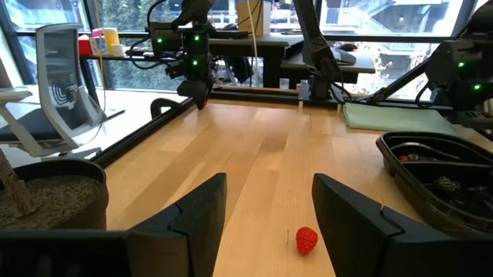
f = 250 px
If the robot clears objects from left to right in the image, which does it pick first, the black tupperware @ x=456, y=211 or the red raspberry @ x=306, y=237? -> the red raspberry
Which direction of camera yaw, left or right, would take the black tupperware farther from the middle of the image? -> left
